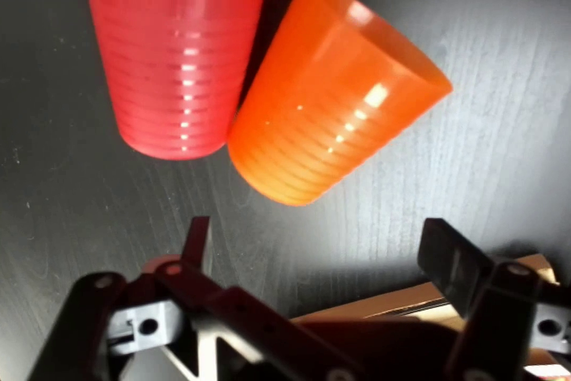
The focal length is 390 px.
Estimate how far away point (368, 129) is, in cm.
15.1
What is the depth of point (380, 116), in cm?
14.6
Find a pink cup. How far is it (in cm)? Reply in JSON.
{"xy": [177, 79], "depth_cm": 15.9}
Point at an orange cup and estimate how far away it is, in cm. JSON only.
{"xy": [323, 110], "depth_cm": 14.9}
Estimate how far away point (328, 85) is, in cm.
14.4
